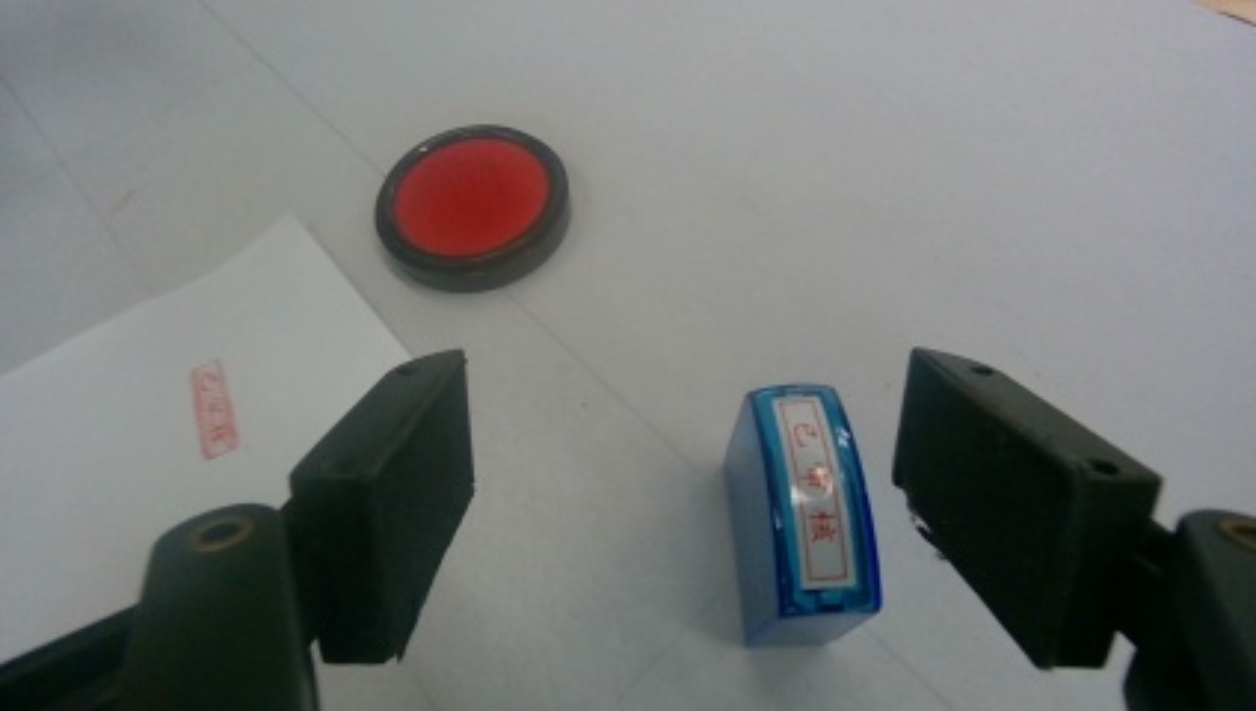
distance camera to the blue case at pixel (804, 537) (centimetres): 12.1
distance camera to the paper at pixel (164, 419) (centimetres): 20.5
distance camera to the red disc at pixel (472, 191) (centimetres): 22.9
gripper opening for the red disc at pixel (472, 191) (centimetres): 5.5
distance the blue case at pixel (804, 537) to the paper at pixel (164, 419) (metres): 0.200
